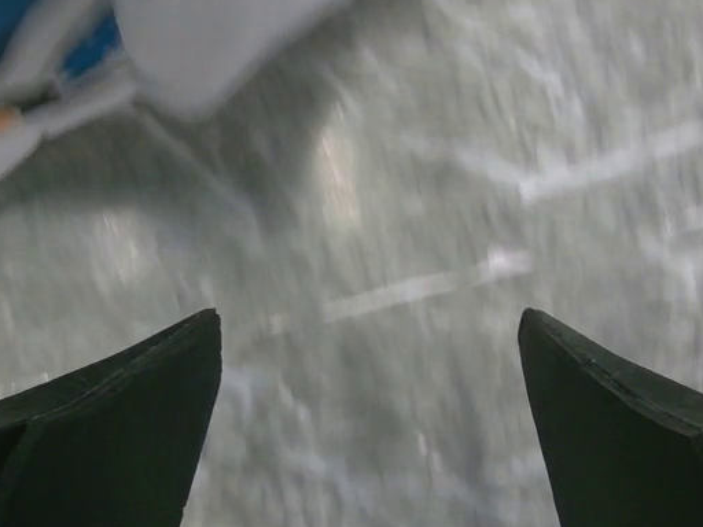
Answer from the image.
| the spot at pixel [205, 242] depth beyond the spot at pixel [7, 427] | 17 cm |
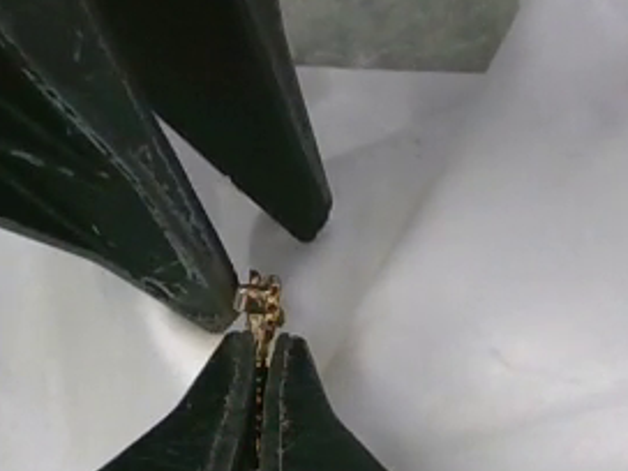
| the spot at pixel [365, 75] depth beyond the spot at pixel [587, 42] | 7 cm |
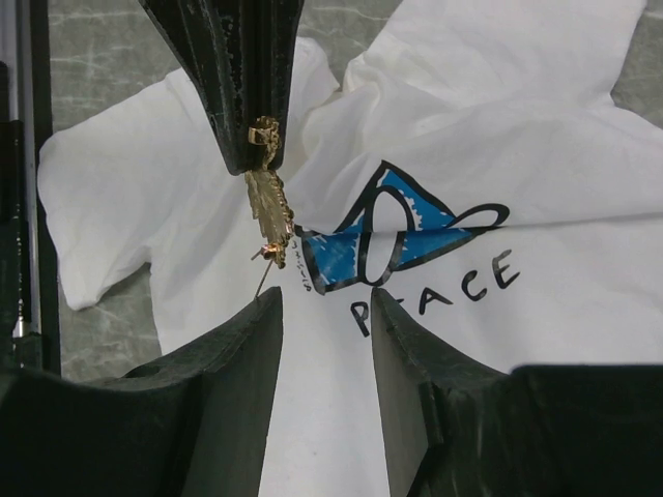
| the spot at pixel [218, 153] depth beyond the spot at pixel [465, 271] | 5 cm |
